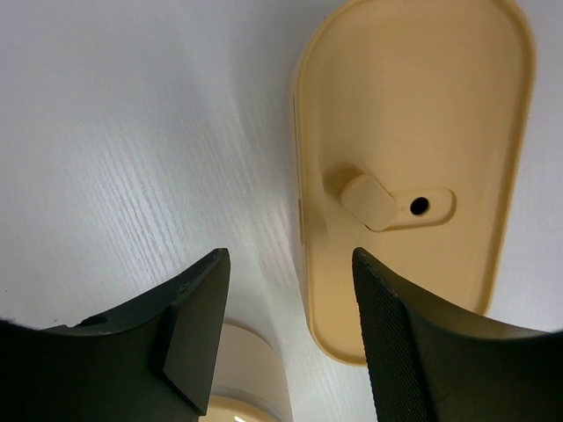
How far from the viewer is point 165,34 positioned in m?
0.170

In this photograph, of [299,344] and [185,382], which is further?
[299,344]

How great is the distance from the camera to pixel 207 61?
0.579ft

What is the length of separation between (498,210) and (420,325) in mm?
129

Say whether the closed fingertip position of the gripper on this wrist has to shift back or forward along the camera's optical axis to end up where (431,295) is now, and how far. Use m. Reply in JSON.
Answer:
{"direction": "back", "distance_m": 0.058}

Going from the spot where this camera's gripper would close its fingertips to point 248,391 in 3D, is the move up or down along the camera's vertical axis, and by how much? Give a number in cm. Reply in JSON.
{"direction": "down", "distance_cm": 8.1}

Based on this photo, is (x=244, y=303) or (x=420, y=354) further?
(x=244, y=303)

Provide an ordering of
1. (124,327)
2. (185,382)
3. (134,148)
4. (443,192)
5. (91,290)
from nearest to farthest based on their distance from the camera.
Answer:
(124,327) → (185,382) → (443,192) → (134,148) → (91,290)

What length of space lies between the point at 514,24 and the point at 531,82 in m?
0.025

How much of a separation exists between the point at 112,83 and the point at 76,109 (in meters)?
0.024

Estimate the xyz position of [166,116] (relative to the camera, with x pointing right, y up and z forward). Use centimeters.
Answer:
(-6.4, 5.1, 18.4)

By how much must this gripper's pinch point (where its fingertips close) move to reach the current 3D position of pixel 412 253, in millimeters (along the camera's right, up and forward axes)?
(63, -2, 25)

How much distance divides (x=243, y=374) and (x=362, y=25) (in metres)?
0.187

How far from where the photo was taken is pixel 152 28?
0.169 meters

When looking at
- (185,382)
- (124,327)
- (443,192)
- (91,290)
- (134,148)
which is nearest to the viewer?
(124,327)

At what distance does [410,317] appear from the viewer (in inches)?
2.99

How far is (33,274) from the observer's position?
0.687ft

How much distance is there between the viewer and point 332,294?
17.7 cm

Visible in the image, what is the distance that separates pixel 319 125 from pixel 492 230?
107 mm

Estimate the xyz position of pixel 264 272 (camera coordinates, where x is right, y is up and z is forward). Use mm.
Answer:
(-14, -39, 224)

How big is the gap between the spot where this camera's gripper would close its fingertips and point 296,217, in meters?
0.065

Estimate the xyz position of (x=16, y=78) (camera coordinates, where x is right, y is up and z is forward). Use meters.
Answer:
(-0.136, 0.067, 0.171)

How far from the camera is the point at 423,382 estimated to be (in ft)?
0.224

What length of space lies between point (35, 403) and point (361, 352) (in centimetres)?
17.7

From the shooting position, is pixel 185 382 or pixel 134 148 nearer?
pixel 185 382

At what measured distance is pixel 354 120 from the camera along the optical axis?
14.4cm

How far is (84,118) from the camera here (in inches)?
7.11
